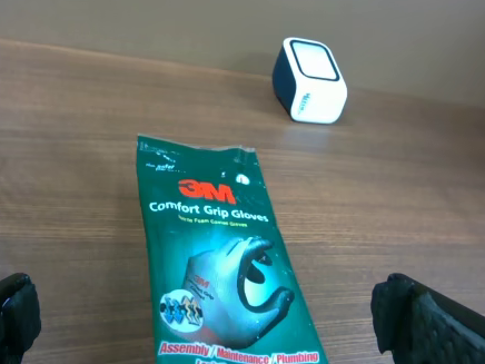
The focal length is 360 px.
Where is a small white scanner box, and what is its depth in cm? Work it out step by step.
Position in the image: (307, 79)
Endpoints: (273, 80), (343, 80)
Span in the image = 343 - 273 = 70 px
Actual span ≈ 10.9 cm
Distance from the camera = focal length · actual span / span in the image = 360 · 10.9 / 70 = 56.1 cm
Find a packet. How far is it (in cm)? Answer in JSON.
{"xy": [230, 312], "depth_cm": 25.0}
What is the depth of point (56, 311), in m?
0.248
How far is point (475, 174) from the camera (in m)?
0.556
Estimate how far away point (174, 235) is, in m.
0.295
